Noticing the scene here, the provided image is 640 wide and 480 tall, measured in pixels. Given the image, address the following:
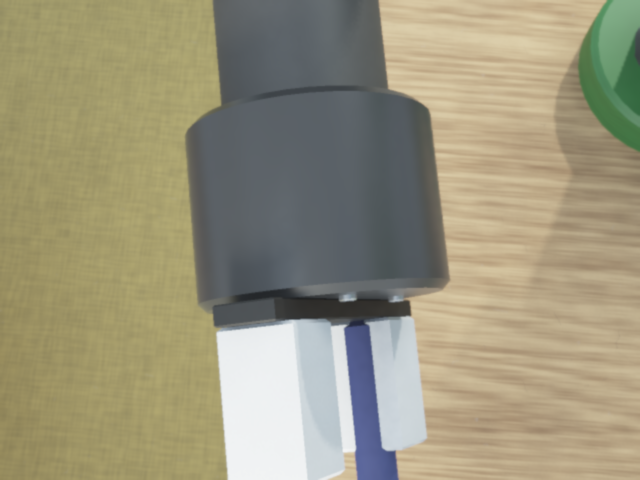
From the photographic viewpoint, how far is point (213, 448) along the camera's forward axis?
1.25 m

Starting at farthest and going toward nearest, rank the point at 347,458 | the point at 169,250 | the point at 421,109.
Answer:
the point at 169,250, the point at 347,458, the point at 421,109

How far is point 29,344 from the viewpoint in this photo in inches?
50.77

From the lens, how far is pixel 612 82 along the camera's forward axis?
540 mm

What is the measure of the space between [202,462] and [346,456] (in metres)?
0.79

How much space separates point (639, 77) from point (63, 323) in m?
1.00

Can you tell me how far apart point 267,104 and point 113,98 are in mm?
1253

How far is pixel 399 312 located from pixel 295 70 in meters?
0.09

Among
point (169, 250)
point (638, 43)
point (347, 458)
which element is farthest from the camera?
point (169, 250)

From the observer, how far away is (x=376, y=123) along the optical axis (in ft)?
0.74

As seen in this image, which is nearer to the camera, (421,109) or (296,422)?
(296,422)

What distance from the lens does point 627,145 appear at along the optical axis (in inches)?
22.04

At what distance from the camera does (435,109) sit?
0.57m

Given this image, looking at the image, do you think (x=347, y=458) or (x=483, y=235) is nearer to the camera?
(x=347, y=458)

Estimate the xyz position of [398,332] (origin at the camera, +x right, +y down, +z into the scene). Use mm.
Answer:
(25, 30, 268)

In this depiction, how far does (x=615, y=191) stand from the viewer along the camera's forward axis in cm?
55.5

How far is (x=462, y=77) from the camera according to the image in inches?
22.78

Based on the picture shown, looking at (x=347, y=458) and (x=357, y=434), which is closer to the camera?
(x=357, y=434)

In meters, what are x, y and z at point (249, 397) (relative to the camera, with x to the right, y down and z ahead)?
(-0.018, 0.041, 0.214)

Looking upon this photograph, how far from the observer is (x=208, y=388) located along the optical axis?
4.176 ft

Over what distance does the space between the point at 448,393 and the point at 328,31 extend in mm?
329

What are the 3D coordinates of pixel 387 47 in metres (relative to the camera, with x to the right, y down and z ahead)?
(0.048, -0.136, 0.585)

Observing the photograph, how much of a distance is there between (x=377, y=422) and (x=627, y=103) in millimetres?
359
